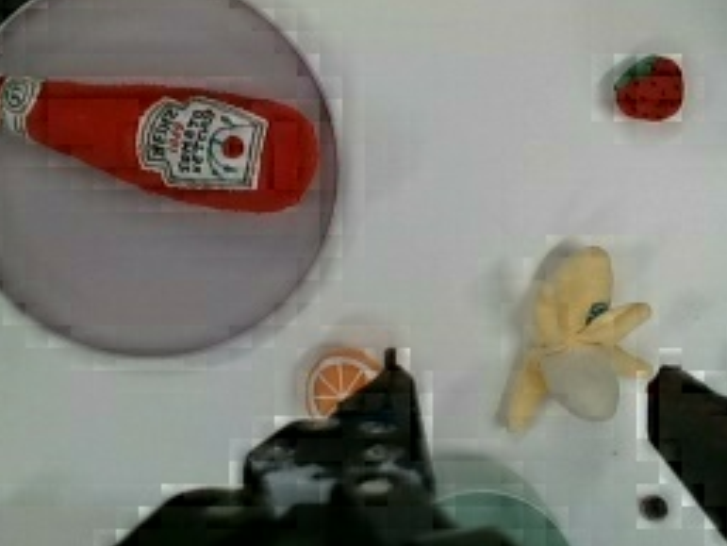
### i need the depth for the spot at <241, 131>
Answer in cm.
53.6 cm.

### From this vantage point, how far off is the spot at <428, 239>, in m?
0.605 m.

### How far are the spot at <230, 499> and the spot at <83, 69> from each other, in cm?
53.7 cm.

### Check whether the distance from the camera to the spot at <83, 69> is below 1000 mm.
Yes.

